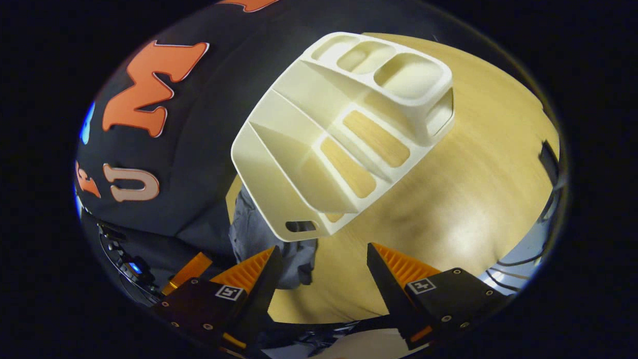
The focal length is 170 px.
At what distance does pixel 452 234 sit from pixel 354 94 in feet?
1.108

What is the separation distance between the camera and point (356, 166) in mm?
309

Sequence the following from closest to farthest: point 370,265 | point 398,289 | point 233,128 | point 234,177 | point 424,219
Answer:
point 398,289
point 370,265
point 424,219
point 233,128
point 234,177

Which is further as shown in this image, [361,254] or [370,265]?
[361,254]

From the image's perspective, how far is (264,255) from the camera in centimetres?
11.6

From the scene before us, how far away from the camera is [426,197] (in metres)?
0.237

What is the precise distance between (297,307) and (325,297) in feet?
0.407

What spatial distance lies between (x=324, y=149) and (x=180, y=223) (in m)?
0.879

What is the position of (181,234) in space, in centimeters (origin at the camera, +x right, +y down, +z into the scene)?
(-80.7, 36.5, 66.6)

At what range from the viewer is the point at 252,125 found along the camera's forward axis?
258 mm

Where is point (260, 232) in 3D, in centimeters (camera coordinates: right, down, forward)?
(-13.7, 14.2, 35.3)

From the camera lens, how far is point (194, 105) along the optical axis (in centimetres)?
32.6

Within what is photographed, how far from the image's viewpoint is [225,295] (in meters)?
0.055

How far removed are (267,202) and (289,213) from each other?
0.045 m

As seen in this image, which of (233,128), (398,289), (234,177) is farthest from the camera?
(234,177)

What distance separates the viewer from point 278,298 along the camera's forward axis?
366 millimetres

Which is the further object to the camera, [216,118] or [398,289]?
[216,118]

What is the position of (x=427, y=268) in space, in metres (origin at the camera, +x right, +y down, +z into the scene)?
(0.076, 0.069, 0.079)

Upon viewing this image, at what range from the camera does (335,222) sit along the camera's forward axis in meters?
0.327

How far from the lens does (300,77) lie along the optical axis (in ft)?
0.740

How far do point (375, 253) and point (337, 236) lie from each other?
0.220m

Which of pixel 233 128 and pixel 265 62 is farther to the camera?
pixel 233 128

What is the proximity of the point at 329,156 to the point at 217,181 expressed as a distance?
0.573 meters
